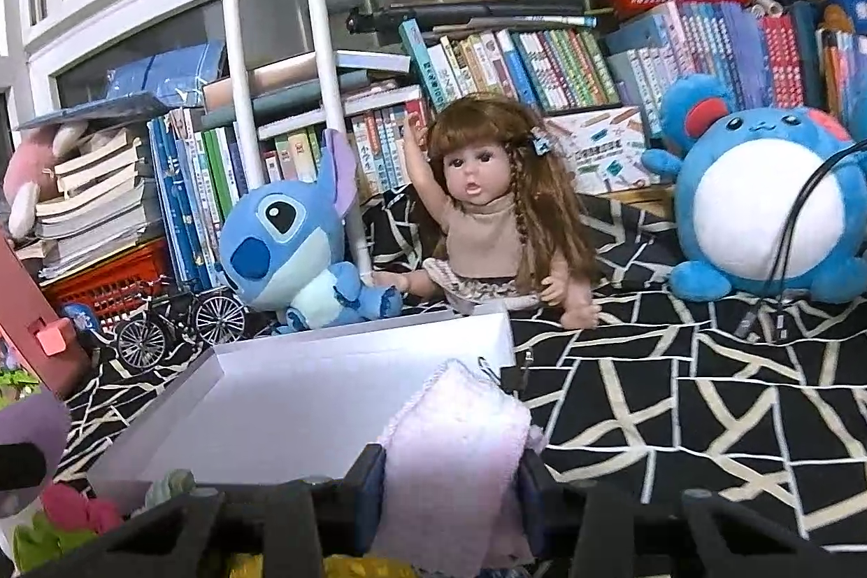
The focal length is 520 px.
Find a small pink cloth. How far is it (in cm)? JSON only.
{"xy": [456, 441], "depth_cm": 12.6}
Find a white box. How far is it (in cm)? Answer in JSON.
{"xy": [278, 409], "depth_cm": 41.9}
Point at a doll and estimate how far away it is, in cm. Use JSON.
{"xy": [496, 188], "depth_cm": 48.0}
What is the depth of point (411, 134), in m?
0.50
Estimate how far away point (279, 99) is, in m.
0.56
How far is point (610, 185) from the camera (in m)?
0.58
